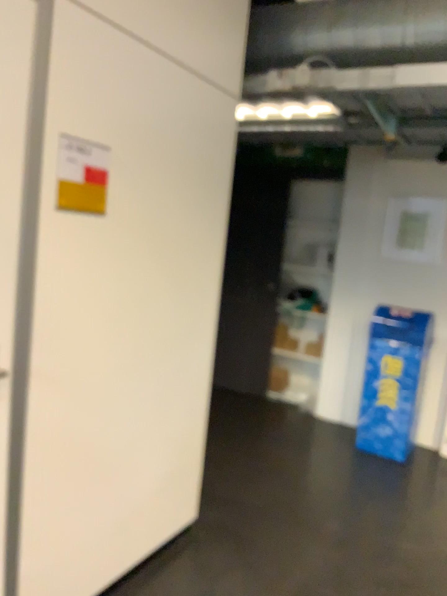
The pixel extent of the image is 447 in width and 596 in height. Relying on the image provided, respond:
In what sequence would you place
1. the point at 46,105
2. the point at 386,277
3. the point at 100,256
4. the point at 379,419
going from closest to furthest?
1. the point at 46,105
2. the point at 100,256
3. the point at 379,419
4. the point at 386,277

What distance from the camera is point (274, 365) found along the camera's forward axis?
4828 millimetres

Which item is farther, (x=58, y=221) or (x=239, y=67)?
(x=239, y=67)

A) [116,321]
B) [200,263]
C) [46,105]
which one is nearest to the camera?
[46,105]

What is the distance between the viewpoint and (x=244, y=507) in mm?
2791

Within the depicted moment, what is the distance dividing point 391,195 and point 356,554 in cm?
265

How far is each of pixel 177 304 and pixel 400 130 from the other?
5.31ft

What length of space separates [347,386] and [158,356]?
2562 millimetres

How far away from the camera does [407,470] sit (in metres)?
3.50

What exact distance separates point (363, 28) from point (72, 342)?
6.13 feet

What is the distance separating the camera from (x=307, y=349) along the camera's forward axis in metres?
4.78

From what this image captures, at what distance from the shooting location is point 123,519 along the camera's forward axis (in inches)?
80.4

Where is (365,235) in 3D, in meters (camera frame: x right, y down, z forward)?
(1.15, -0.50, 4.16)

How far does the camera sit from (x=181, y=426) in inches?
91.9

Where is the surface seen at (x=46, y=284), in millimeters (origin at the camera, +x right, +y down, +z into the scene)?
(-529, -36, 1519)

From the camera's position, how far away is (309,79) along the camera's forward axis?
2219 mm

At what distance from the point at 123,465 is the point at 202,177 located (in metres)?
1.22

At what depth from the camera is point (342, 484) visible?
3.19 metres

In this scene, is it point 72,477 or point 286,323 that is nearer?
point 72,477

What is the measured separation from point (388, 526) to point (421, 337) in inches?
52.4

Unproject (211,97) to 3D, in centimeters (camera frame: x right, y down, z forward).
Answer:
(-5, -83, 215)

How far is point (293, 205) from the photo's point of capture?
477 centimetres

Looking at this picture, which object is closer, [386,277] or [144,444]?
[144,444]
